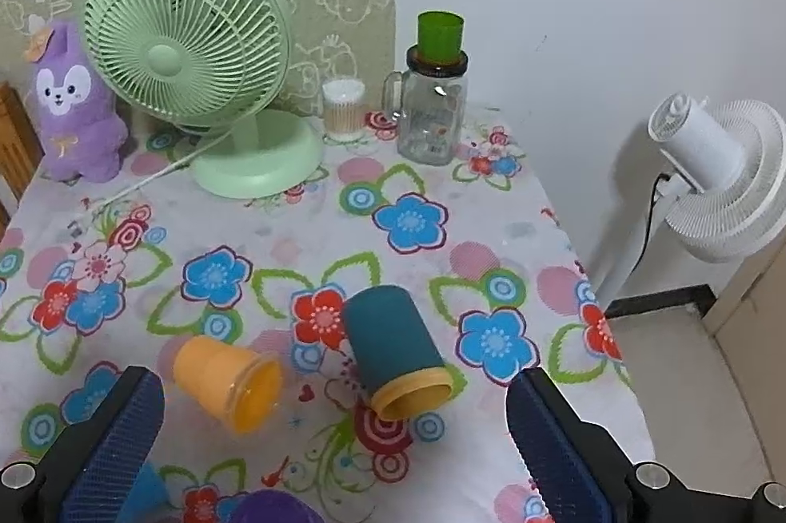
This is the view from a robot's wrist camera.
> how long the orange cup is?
roughly 0.090 m
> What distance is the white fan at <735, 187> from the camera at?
roughly 0.567 m
